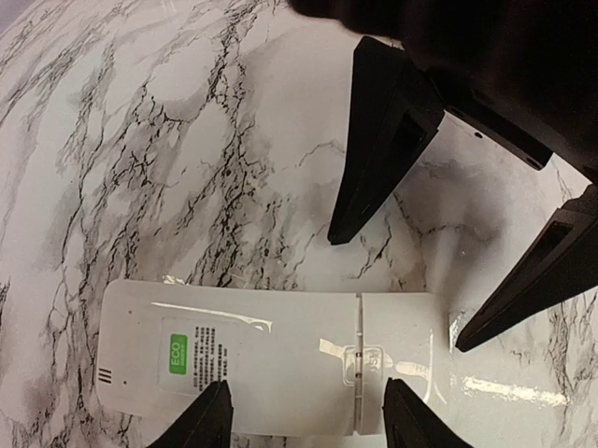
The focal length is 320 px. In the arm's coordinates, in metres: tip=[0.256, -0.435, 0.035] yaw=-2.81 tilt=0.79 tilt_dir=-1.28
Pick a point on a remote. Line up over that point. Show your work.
Remote: pixel (280, 359)
Where the gripper would land: (307, 391)
Gap right in the image ≈ -0.010 m
Gap up in the image ≈ 0.012 m
Image right, in the arm's axes = (cos(yaw), sin(yaw)) = (cos(-2.81), sin(-2.81)) = (-0.946, -0.326)
Image up, in the arm's axes = (-sin(yaw), cos(yaw)) = (0.326, -0.946)
Move = gap right × image right + gap up × image up = -0.010 × (-0.946, -0.326) + 0.012 × (0.326, -0.946) = (0.013, -0.008) m
Target = tip + move = (0.256, -0.435) + (0.013, -0.008) = (0.269, -0.443) m
Distance to move = √(0.013² + (-0.008)²) = 0.015 m
Lined up to begin with (within 0.02 m)? 0.015 < 0.02, so yes
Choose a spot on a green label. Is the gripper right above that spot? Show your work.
Green label: pixel (177, 353)
Where the gripper would land: (307, 391)
Gap right in the image ≈ -0.048 m
Gap up in the image ≈ 0.012 m
Image right, in the arm's axes = (cos(yaw), sin(yaw)) = (cos(-2.81), sin(-2.81)) = (-0.946, -0.326)
Image up, in the arm's axes = (-sin(yaw), cos(yaw)) = (0.326, -0.946)
Move = gap right × image right + gap up × image up = -0.048 × (-0.946, -0.326) + 0.012 × (0.326, -0.946) = (0.049, 0.004) m
Target = tip + move = (0.256, -0.435) + (0.049, 0.004) = (0.305, -0.431) m
Distance to move = √(0.049² + 0.004²) = 0.049 m
Lined up (within 0.02 m)? 0.049 ≥ 0.02, so no
